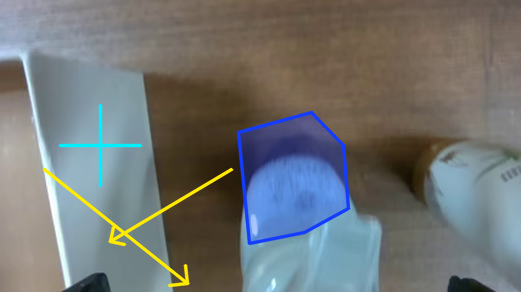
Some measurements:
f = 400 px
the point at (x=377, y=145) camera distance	23.5 centimetres
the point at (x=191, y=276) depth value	25.4 centimetres
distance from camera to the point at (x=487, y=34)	22.3 centimetres
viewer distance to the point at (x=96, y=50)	24.5 centimetres
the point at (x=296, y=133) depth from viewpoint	23.9 centimetres
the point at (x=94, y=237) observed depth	16.5 centimetres
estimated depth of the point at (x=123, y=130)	20.8 centimetres
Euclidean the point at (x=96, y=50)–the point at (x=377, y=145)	17.8 centimetres
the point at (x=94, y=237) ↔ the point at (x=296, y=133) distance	12.4 centimetres
